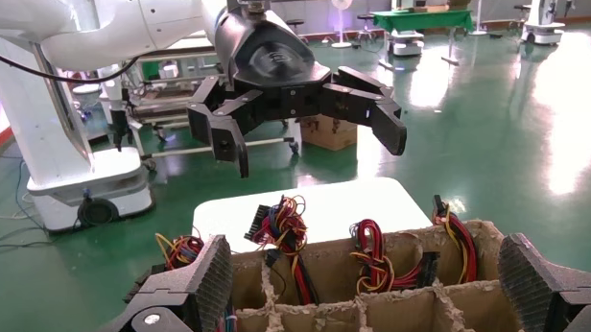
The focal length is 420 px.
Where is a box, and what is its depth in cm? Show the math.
Position in the image: (328, 132)
Opposite edges: (301, 126), (355, 139)
Apparent size = sqrt((355 - 301)**2 + (139 - 126)**2) = 56 px
True size ~ 46.5 cm
Depth = focal length * true size / apparent size = 420 * 46.5 / 56 = 348.8 cm
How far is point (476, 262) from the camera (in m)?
0.550
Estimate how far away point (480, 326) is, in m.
0.494
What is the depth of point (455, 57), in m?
6.021
